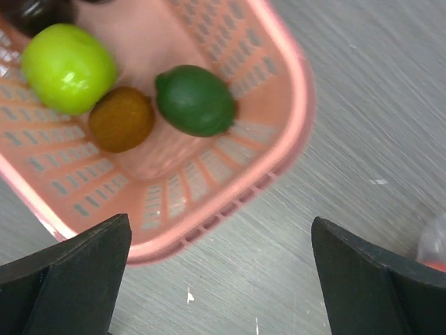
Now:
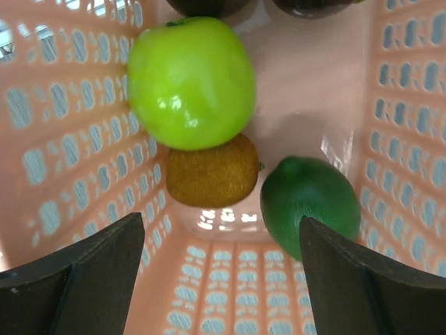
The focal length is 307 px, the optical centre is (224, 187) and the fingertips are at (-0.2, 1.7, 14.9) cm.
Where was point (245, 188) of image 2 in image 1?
[145, 113]
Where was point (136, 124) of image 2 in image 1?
[56, 117]
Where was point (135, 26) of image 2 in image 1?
[13, 58]
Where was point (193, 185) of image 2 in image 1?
[113, 129]
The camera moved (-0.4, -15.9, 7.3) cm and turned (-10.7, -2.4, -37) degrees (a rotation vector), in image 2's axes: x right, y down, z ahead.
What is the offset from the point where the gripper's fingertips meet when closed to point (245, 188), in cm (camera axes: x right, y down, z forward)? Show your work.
In image 1: (145, 113)
Lens distortion: small
With the camera's turn undone = (145, 113) rotated by (10.7, 2.4, 37) degrees = (235, 21)
Disparity in y = 21 - 188 = -167 px
Pixels from centre = 21 - 187 = -166 px
Depth = (focal length * move down - pixels from centre * move ahead) / disparity = (307 * (-15.9) - (-166) * 7.3) / (-167) = (-4881.3 - (-1211.8)) / (-167) = -3669.5 / (-167) = 22.0 cm
Right of the camera = (x - centre x) * depth / focal length = (245 - 224) * 22.0 / 307 = 1.5 cm
Down from the camera = (y - centre y) * depth / focal length = (188 - 187) * 22.0 / 307 = 0.1 cm
From the fingertips = (right, down, depth) - fingertips = (1.5, 0.1, 22.0) - (-0.2, 1.7, 14.9) = (1.7, -1.6, 7.1) cm
Is that point where the fingertips would close? no
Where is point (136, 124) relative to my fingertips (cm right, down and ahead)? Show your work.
In image 1: (56, 117)
Lens distortion: small
With the camera's turn undone = (56, 117) rotated by (10.7, 2.4, 37) degrees = (156, -34)
Disparity in y = -34 - 124 = -158 px
Pixels from centre = -34 - 187 = -221 px
Depth = (focal length * move down - pixels from centre * move ahead) / disparity = (307 * (-15.9) - (-221) * 7.3) / (-158) = (-4881.3 - (-1613.3)) / (-158) = -3268 / (-158) = 20.7 cm
Right of the camera = (x - centre x) * depth / focal length = (136 - 224) * 20.7 / 307 = -5.9 cm
Down from the camera = (y - centre y) * depth / focal length = (124 - 187) * 20.7 / 307 = -4.2 cm
From the fingertips = (right, down, depth) - fingertips = (-5.9, -4.2, 20.7) - (-0.2, 1.7, 14.9) = (-5.7, -5.9, 5.8) cm
Is that point where the fingertips would close? no
